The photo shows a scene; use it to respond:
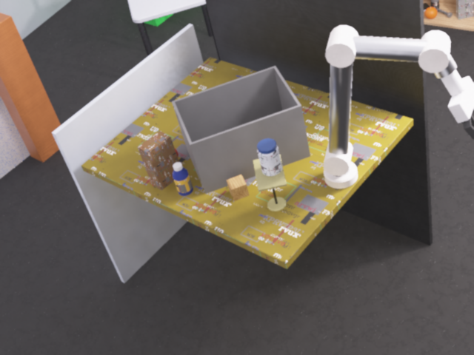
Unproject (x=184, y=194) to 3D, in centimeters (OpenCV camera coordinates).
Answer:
(-17.8, 5.6, 256.6)

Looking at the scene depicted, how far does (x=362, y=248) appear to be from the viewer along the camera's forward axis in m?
3.189

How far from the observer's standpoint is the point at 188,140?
242.9 cm

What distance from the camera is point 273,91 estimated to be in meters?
2.694

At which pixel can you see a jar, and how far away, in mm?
[269, 157], 2278 mm

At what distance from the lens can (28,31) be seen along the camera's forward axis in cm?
513.9

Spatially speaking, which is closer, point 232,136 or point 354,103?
point 232,136

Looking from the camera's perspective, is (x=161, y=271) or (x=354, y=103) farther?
(x=161, y=271)

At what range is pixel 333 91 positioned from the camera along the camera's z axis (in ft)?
7.258

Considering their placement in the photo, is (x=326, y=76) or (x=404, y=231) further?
(x=404, y=231)

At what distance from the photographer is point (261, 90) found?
2.677 m

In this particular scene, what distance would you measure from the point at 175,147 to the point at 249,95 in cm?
33.6

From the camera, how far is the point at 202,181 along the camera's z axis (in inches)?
99.26

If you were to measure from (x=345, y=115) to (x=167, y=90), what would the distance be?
1.069 meters

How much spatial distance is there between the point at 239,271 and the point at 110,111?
877 mm

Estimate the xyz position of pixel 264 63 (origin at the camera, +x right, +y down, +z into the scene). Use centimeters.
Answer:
(10.9, -46.1, 306.6)

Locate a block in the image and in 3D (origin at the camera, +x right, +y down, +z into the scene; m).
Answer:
(238, 187), at (0.004, 0.032, 2.473)

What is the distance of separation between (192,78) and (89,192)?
24.14 inches

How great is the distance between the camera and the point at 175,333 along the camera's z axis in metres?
3.057
